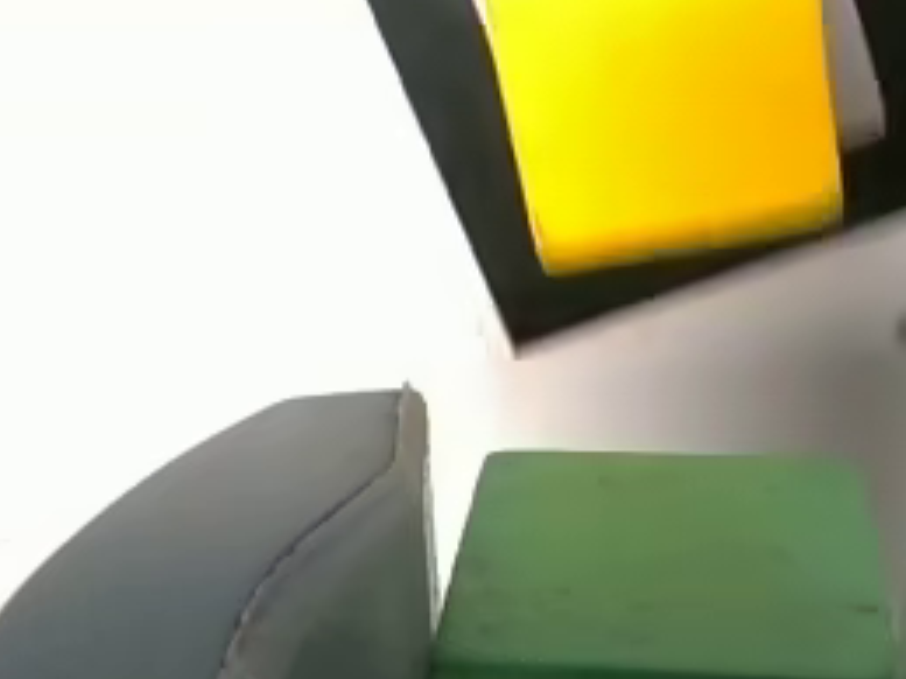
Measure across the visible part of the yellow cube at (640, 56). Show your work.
Real span ~ 4.0 cm
Endpoints: (497, 85), (822, 20)
Apparent span = sqrt((822 - 497)**2 + (85 - 20)**2) = 331 px
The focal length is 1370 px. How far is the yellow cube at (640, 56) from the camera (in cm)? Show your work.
Depth = focal length * real span / apparent span = 1370 * 4.0 / 331 = 16.6 cm
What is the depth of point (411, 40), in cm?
25.0
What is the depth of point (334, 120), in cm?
25.9
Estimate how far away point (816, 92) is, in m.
0.169
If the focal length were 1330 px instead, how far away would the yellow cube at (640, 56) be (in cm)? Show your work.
Depth = focal length * real span / apparent span = 1330 * 4.0 / 331 = 16.1 cm
